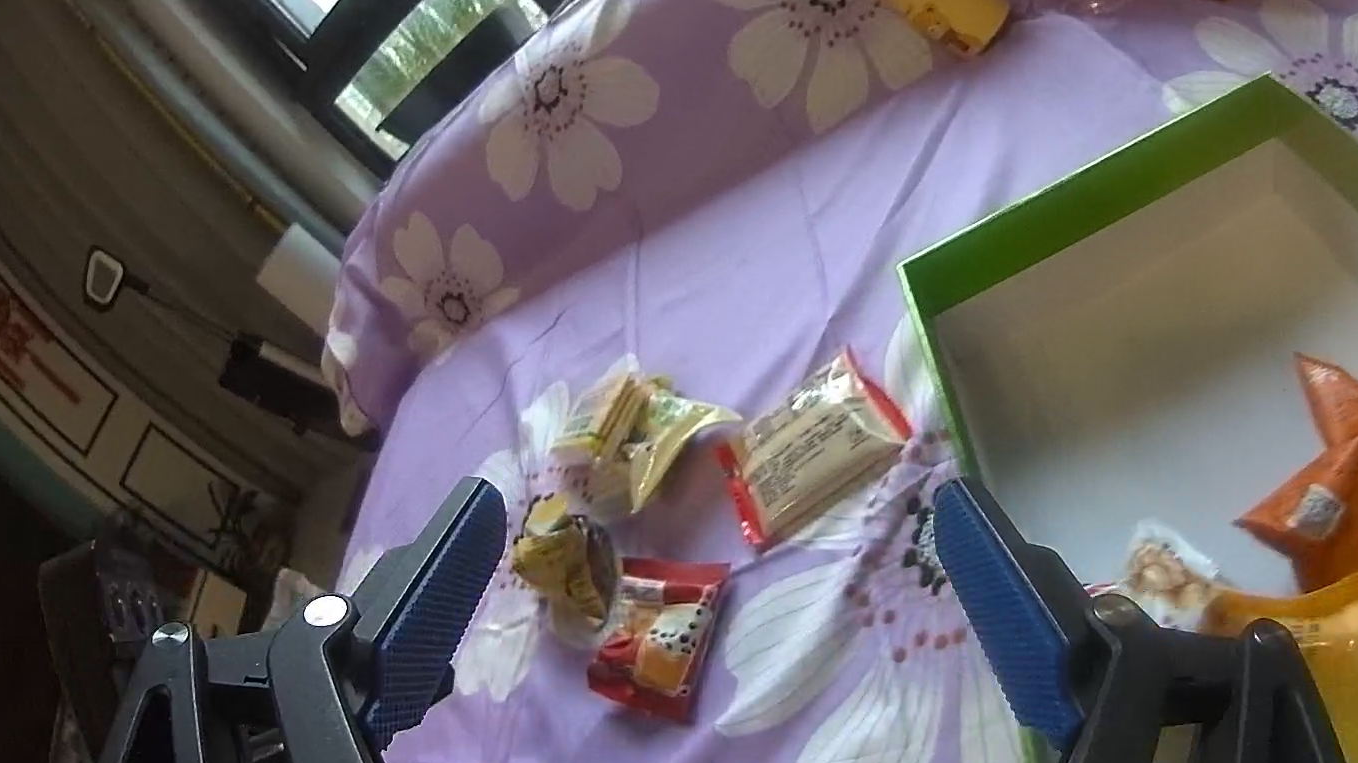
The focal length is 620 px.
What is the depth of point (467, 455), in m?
0.523
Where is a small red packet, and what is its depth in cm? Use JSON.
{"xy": [646, 663], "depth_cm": 25.6}
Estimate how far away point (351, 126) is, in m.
1.278
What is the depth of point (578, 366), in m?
0.502
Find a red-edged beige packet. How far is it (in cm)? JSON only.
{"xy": [835, 433], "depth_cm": 28.9}
